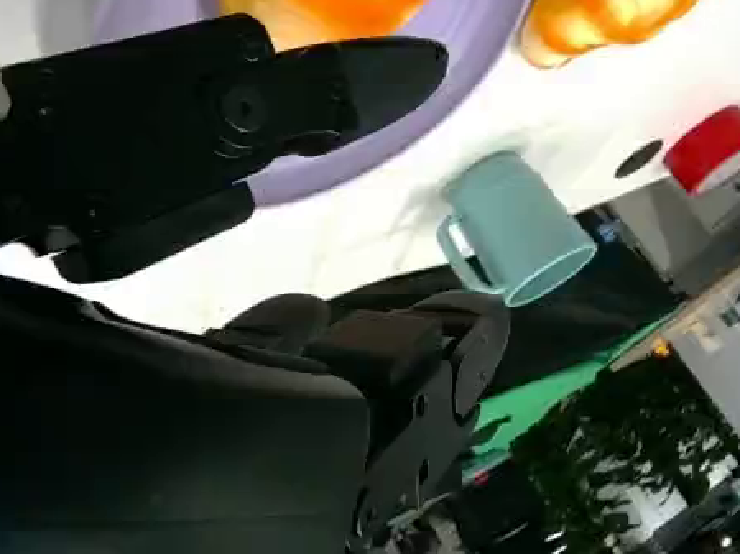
Could you estimate how far the point at 515,15 is from the camera, in meters?
Answer: 0.292 metres.
please estimate depth for the point at 122,304
Report lengths in meters.
Answer: 0.405 metres.
What's the range from the camera to the point at 411,158, in meters?
Answer: 0.418 metres.
The point at 563,50 and the point at 658,212: which one is nearer to the camera?
Answer: The point at 563,50.
Is it the point at 698,295 or the point at 679,58 that's farther from the camera?
Answer: The point at 698,295.
